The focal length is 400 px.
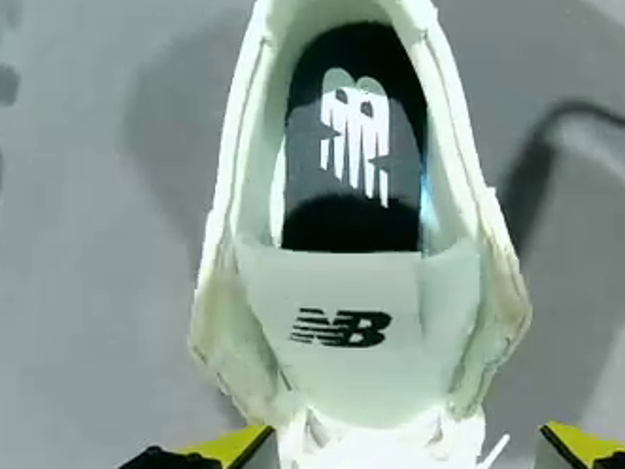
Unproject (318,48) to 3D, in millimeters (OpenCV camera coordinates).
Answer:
(-1, -81, 162)

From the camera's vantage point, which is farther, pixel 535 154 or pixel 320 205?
pixel 535 154

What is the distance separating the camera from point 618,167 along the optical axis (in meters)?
0.19

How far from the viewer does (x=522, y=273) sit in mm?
197

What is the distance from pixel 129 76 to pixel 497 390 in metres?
0.29

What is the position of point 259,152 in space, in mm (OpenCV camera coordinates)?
(-20, -30, 143)

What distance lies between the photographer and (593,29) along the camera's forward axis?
0.19m

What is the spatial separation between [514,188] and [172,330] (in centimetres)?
20.6

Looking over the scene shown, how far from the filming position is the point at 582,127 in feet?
0.63

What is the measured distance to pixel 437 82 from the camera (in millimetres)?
111

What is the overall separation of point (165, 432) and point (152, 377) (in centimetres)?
3.6

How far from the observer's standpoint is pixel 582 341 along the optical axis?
0.632 ft

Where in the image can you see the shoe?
[363,256]

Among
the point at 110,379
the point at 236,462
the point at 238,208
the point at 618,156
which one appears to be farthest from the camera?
the point at 110,379

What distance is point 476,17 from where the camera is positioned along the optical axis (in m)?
0.20

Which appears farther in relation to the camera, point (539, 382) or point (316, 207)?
point (539, 382)

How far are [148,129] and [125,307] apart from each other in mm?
101

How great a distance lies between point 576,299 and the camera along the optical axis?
19.3 centimetres
